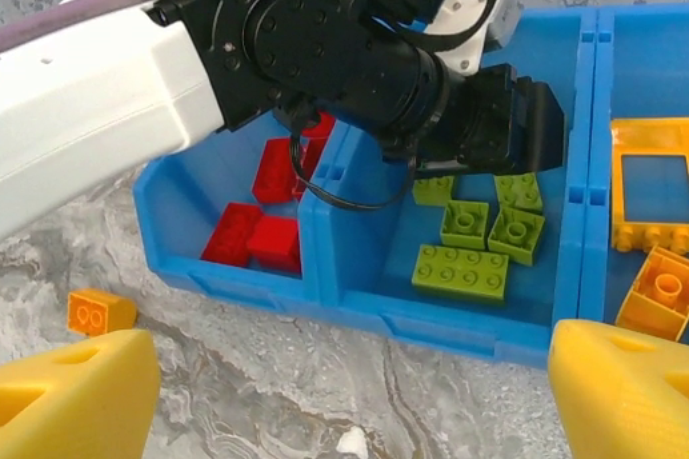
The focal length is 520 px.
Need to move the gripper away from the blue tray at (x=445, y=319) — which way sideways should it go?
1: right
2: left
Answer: 2
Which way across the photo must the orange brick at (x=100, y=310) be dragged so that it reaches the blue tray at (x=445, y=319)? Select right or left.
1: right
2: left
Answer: 1
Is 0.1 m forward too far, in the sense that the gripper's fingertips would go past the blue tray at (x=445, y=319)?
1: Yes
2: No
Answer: 2
